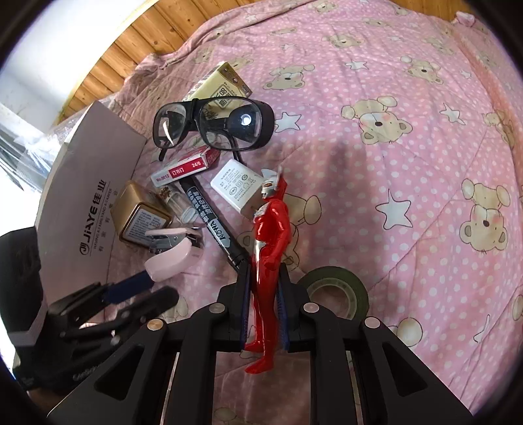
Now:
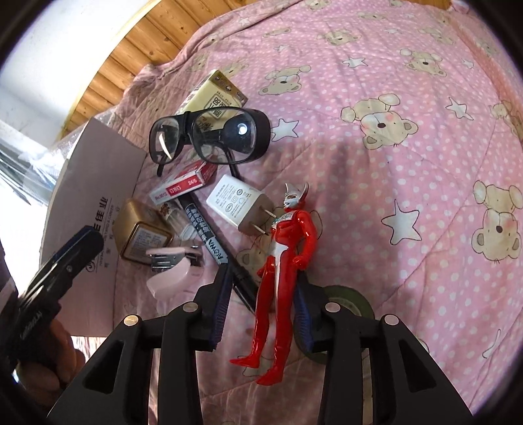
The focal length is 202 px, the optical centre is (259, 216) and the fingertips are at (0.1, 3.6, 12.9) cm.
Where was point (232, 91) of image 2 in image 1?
[238, 83]
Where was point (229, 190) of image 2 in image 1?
[234, 174]
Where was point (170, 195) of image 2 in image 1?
[172, 177]
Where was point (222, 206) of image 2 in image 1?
[227, 189]
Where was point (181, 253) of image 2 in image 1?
[182, 234]
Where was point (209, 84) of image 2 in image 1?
[217, 75]
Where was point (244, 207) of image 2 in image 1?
[248, 191]
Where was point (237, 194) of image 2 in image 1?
[242, 178]
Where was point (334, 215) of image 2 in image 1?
[333, 201]
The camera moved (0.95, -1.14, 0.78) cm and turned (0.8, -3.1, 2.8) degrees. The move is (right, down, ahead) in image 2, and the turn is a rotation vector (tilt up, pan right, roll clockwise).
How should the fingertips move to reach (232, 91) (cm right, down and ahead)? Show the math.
In image 1: (238, 83)
Lens distortion: too large to triangulate
Estimated depth ≈ 22.6 cm
Right of the camera ≈ -3.5 cm
Down from the camera ≈ -16.4 cm
From the fingertips = (right, down, depth) - fingertips = (-3.5, -16.4, 22.6) - (0.1, 3.6, 12.9) = (-3.6, -20.0, 9.7) cm
Between the fingers? no
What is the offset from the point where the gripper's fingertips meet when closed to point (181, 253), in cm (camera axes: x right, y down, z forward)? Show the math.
In image 1: (182, 234)
Lens distortion: small
With the camera's turn undone = (182, 234) rotated by (-0.8, 3.1, -2.8) degrees = (195, 240)
Disparity in x = 195 - 181 = 14 px
Pixels from centre = 195 - 259 = -64 px
Depth = (focal length × move right - pixels from centre × move ahead) / disparity = (202 × 0.95 - (-64) × 0.78) / 14 = (191.9 - (-49.92)) / 14 = 241.82 / 14 = 17.3 cm
Right of the camera ≈ -7.2 cm
Down from the camera ≈ 3.4 cm
From the fingertips = (right, down, depth) - fingertips = (-7.2, 3.4, 17.3) - (0.1, 3.6, 12.9) = (-7.3, -0.2, 4.4) cm
Between the fingers? no
